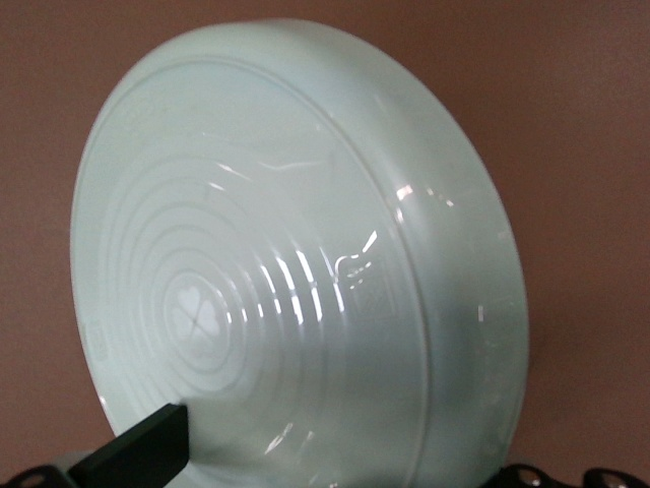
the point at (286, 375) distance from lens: 0.110 metres.
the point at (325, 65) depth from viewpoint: 0.100 metres.
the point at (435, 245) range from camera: 0.090 metres.
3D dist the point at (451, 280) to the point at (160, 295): 0.099 metres.
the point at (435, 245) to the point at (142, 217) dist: 0.100 metres.
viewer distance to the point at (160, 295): 0.137 metres.
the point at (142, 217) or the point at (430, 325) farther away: The point at (142, 217).
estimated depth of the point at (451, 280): 0.090 metres.
